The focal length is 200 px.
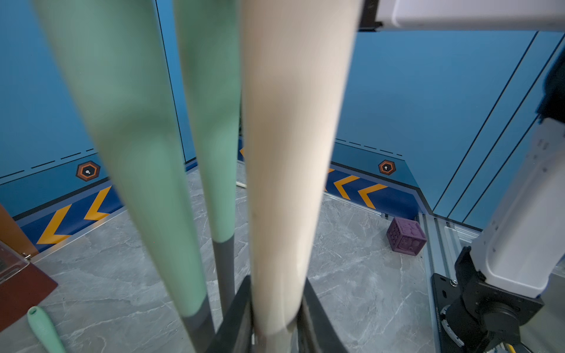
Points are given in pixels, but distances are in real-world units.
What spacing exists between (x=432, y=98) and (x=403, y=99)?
60mm

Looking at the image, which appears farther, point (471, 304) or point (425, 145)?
point (425, 145)

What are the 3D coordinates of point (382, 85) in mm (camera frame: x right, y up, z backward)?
(280, 216, -519)

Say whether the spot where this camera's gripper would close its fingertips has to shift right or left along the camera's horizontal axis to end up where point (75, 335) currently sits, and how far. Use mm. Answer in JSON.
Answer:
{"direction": "left", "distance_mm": 311}

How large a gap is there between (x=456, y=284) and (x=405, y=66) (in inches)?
18.40

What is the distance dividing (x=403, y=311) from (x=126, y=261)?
1.817 ft

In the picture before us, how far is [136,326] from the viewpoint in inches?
12.59

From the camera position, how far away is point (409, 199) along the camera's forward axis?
1.975ft

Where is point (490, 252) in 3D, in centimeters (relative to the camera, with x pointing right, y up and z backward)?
(27.5, -9.5, -25.2)

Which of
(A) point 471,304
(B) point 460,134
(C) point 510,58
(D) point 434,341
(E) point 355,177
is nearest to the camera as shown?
(A) point 471,304

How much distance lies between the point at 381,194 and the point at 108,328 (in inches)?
27.90

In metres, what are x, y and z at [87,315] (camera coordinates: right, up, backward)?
(-0.312, -0.221, -0.326)

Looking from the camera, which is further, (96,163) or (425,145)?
(425,145)

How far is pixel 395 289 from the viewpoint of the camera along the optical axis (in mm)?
402

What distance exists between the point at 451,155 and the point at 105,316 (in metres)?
0.800

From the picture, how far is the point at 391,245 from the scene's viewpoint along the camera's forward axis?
0.486 m

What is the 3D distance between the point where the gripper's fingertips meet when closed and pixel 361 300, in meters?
0.371

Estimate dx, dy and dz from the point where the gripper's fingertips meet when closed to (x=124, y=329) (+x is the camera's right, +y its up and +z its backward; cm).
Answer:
(-24.3, -18.3, -22.0)

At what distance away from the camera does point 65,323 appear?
31.6cm

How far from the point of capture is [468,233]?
54.4 centimetres

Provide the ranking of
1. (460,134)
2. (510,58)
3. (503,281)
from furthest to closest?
1. (460,134)
2. (510,58)
3. (503,281)

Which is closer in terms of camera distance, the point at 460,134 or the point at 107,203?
the point at 460,134

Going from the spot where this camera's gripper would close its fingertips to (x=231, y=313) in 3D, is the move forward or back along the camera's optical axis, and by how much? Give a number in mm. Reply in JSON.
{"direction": "back", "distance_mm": 23}

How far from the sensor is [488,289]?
257 millimetres

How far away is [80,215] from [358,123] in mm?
763

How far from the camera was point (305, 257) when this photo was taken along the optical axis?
0.199 ft

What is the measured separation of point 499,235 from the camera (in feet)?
0.789
